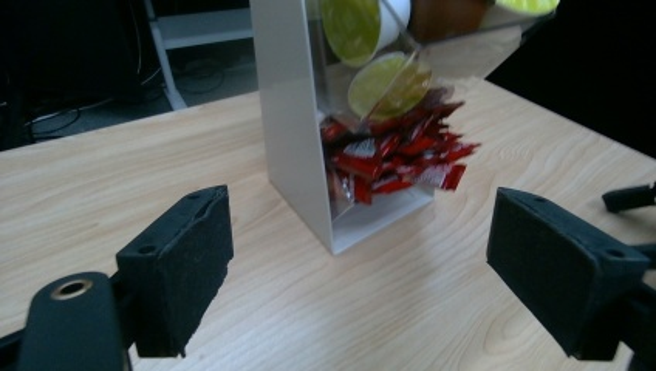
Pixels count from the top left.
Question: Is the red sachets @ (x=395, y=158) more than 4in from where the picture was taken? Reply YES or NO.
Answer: YES

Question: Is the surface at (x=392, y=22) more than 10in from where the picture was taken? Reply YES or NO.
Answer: NO

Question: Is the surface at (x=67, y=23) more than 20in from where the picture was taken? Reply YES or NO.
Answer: YES

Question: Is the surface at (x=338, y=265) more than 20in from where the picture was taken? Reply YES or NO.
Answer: NO

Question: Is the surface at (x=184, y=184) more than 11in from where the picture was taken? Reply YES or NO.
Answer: YES

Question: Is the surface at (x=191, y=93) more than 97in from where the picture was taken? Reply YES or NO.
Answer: NO

